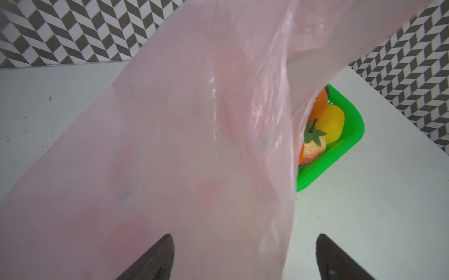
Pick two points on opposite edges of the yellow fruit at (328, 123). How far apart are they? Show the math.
Physical span ≈ 4.2 cm
Opposite edges: (319, 118), (341, 131)
Span in pixels = sqrt((341 - 319)^2 + (131 - 118)^2) = 26 px
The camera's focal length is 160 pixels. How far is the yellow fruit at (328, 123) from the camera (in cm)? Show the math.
Distance = focal length * physical span / span in pixels = 160 * 4.2 / 26 = 25.8 cm
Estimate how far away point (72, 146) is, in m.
0.28
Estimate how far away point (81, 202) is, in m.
0.23
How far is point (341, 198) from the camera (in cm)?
31.2
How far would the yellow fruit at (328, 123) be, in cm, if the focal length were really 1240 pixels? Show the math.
Distance = focal length * physical span / span in pixels = 1240 * 4.2 / 26 = 200.3 cm
